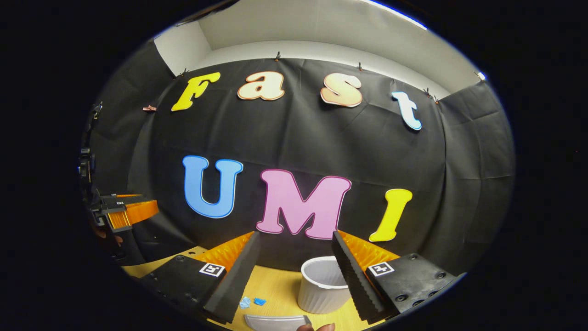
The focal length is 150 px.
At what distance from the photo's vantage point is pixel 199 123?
2.003ft

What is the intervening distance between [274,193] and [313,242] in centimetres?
34.3

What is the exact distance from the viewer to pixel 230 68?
0.636 metres

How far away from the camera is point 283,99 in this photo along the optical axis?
2.059 feet

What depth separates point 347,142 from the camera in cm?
61.8

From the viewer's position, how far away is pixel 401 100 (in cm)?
60.7

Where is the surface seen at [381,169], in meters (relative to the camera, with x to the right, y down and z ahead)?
(0.409, 0.001, 0.611)

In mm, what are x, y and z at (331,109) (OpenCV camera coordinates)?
(172, -320, 626)

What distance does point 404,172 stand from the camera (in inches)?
23.95

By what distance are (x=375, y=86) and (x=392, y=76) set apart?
0.290m

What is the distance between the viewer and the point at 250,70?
0.635 metres

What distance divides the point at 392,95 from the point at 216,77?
3.474 feet

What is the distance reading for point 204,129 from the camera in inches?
24.04

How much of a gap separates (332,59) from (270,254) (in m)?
1.342

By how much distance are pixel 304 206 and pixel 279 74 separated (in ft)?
2.517

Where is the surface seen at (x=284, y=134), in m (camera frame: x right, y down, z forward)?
(-0.048, -0.173, 0.629)

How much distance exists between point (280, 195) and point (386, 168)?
52.0 cm

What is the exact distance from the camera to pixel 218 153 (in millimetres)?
609
